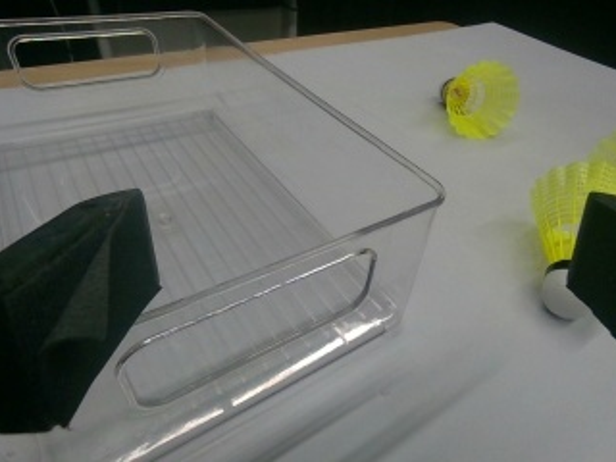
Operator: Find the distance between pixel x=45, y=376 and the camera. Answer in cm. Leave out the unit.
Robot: 6
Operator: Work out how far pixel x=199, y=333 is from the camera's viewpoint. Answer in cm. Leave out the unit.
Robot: 13
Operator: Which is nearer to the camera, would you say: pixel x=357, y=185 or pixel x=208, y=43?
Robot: pixel x=357, y=185
